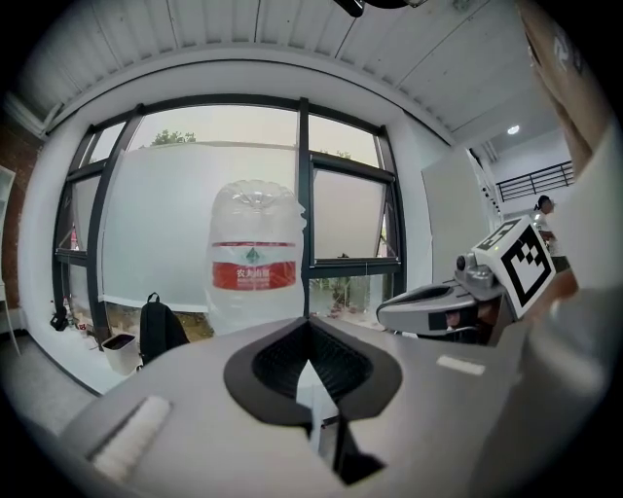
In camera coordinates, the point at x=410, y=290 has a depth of 1109 mm.
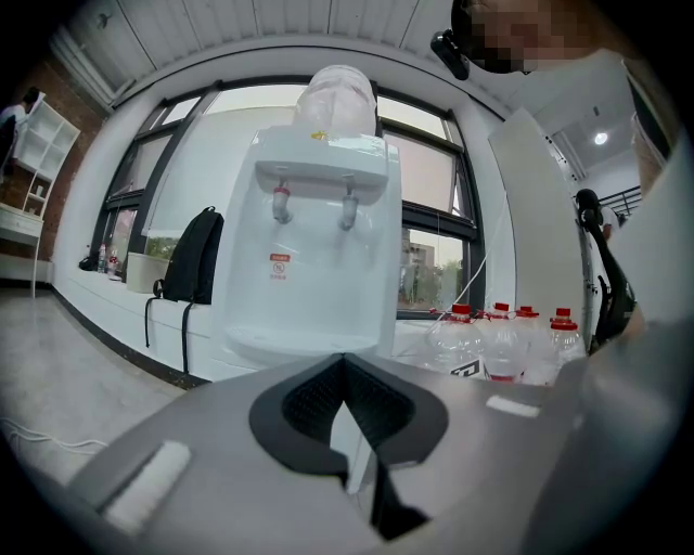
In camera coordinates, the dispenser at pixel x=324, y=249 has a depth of 273 mm.
